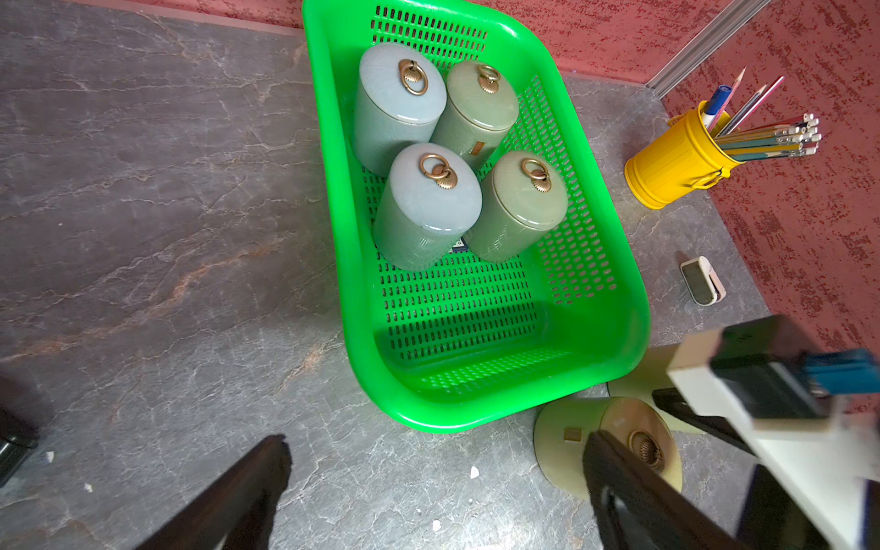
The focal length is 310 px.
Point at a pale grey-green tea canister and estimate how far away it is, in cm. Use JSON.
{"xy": [524, 188], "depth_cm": 27.4}
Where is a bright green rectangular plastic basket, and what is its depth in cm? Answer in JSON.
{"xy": [472, 338], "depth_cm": 31.2}
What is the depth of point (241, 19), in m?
0.366
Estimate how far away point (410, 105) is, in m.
0.262
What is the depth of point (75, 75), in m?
0.265
